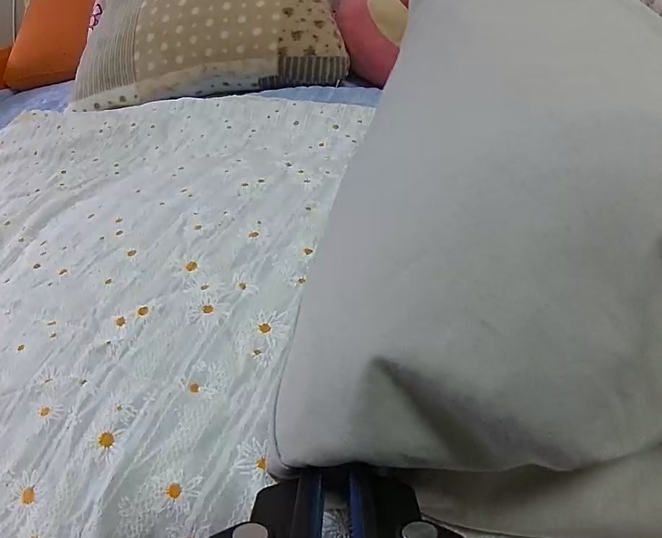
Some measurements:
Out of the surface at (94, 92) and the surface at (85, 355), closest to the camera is the surface at (85, 355).
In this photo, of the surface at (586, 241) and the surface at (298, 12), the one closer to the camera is the surface at (586, 241).
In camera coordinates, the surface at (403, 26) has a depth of 0.49 m.
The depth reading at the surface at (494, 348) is 0.08 m.
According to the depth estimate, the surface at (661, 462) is 0.08 m from the camera.
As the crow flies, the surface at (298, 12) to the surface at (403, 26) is 0.13 m.
